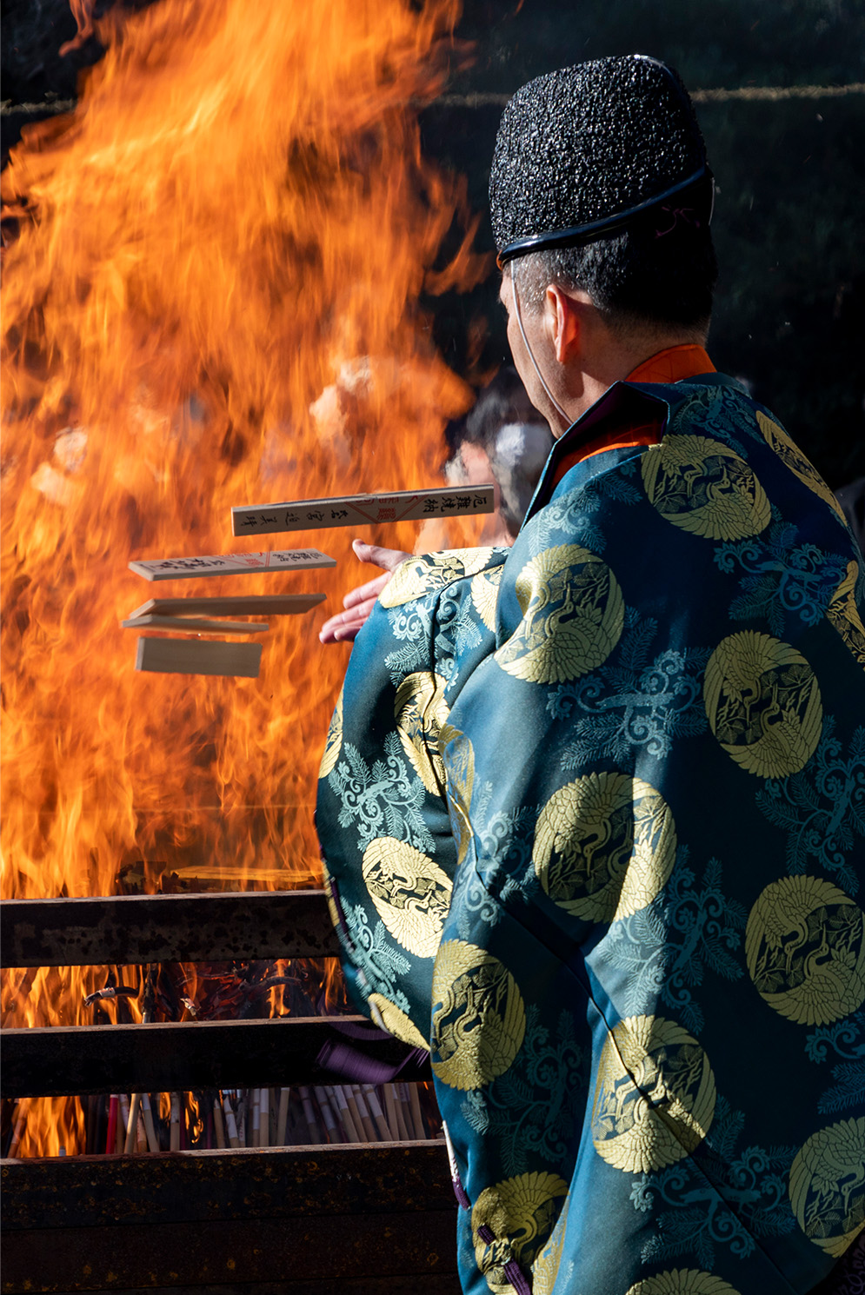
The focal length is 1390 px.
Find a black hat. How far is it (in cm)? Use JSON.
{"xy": [593, 153], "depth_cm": 116.5}
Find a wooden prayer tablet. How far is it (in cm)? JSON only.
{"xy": [362, 509], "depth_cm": 149.2}
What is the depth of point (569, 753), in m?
1.016
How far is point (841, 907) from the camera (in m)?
1.050
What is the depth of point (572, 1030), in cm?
102.9
